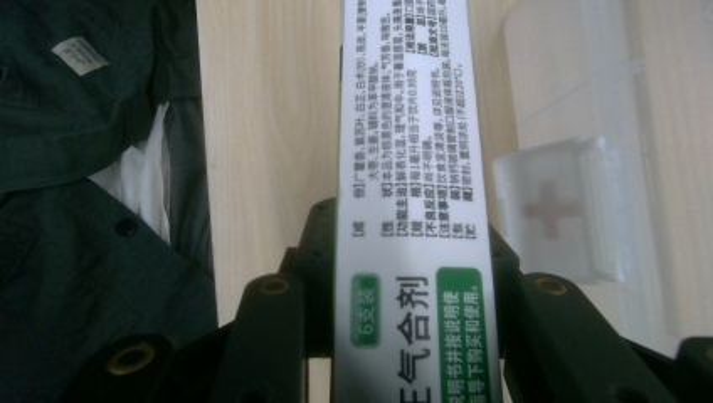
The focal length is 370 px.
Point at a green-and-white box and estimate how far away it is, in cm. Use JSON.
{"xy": [414, 301], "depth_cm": 7.0}
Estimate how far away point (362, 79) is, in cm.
8.4
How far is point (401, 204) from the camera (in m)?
0.076
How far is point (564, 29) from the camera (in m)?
0.256
